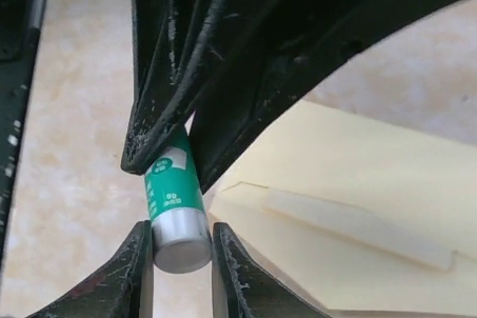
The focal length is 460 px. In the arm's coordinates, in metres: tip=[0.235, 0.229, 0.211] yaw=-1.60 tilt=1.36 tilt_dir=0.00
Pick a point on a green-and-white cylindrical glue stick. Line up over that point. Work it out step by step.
Green-and-white cylindrical glue stick: pixel (177, 216)
Going straight down, the gripper lands at: (186, 234)
Gap right in the image: about -0.001 m
Gap up in the image: about 0.003 m
Image right, in the arm's axes = (cos(yaw), sin(yaw)) = (cos(-1.60), sin(-1.60)) = (-0.029, -1.000)
Image up, in the arm's axes = (-sin(yaw), cos(yaw)) = (1.000, -0.029)
Move = gap right * image right + gap up * image up = -0.001 * (-0.029, -1.000) + 0.003 * (1.000, -0.029) = (0.003, 0.001) m
Goal = tip + move = (0.235, 0.229) + (0.003, 0.001) = (0.238, 0.230) m
Length of the move = sqrt(0.003^2 + 0.001^2) = 0.003 m
Lined up before the move (within 0.02 m)? 0.003 < 0.02, so yes
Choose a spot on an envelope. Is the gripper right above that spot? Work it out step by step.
Envelope: pixel (444, 189)
Going straight down, the gripper lands at: (186, 234)
Gap right in the image: about 0.170 m
Gap up in the image: about 0.101 m
Image right, in the arm's axes = (cos(yaw), sin(yaw)) = (cos(-1.60), sin(-1.60)) = (-0.029, -1.000)
Image up, in the arm's axes = (-sin(yaw), cos(yaw)) = (1.000, -0.029)
Move = gap right * image right + gap up * image up = 0.170 * (-0.029, -1.000) + 0.101 * (1.000, -0.029) = (0.096, -0.173) m
Goal = tip + move = (0.235, 0.229) + (0.096, -0.173) = (0.331, 0.056) m
Length of the move = sqrt(0.096^2 + (-0.173)^2) = 0.198 m
Lined up (within 0.02 m)? 0.198 >= 0.02, so no
